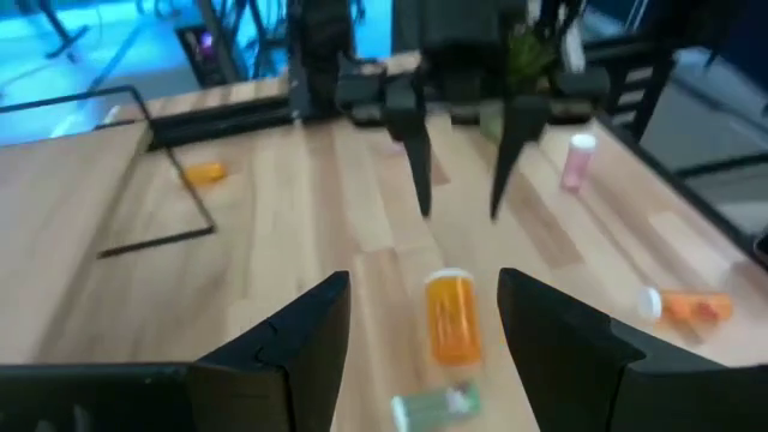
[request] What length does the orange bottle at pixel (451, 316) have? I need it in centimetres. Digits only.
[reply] 8
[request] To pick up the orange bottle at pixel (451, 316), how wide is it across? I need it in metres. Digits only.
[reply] 0.04
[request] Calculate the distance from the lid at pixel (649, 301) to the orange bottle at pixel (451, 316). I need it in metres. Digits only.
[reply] 0.17
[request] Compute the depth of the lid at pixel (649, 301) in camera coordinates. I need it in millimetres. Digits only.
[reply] 321
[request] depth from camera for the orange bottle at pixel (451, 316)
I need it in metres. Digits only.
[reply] 0.31
